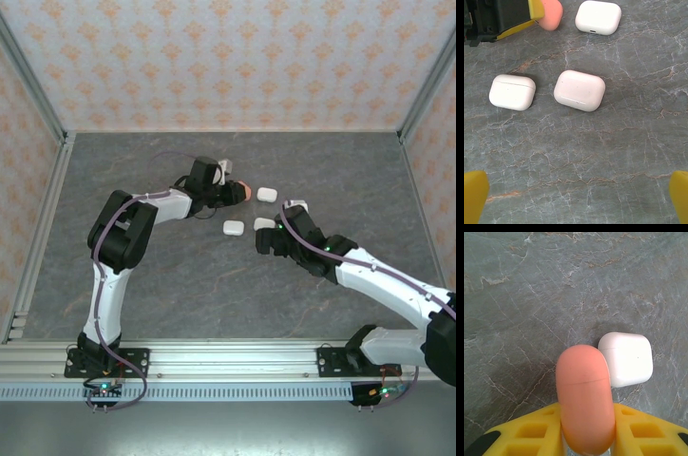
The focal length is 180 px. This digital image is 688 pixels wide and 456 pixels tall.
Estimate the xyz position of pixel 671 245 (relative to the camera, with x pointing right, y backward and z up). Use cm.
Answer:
(16.5, -30.5, 16.9)

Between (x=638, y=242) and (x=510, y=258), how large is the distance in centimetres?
18.4

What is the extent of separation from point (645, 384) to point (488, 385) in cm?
14.8

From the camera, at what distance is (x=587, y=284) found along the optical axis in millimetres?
159

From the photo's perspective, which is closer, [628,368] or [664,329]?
[628,368]

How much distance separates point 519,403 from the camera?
107 millimetres

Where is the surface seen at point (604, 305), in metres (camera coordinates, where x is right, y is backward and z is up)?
(0.026, -0.168, 0.036)

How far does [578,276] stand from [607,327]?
51 mm

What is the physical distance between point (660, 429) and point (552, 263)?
0.423ft

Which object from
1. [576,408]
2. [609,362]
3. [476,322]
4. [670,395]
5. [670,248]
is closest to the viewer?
[576,408]

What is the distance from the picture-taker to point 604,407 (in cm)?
6.4

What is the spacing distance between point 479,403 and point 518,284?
0.243 ft

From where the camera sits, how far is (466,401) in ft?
0.302

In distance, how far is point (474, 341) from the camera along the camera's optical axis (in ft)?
0.325

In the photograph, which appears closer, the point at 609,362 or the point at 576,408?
the point at 576,408

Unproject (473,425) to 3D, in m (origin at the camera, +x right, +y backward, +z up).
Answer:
(-0.050, -0.092, -0.040)

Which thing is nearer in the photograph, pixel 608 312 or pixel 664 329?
pixel 608 312

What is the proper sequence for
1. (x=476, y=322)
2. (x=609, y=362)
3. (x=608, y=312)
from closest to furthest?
(x=476, y=322) → (x=609, y=362) → (x=608, y=312)

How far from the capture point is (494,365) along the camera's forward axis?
0.102 m

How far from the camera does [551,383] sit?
0.121 meters

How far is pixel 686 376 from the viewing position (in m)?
0.248

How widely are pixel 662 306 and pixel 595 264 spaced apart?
12.4 centimetres

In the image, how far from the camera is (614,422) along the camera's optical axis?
69 millimetres
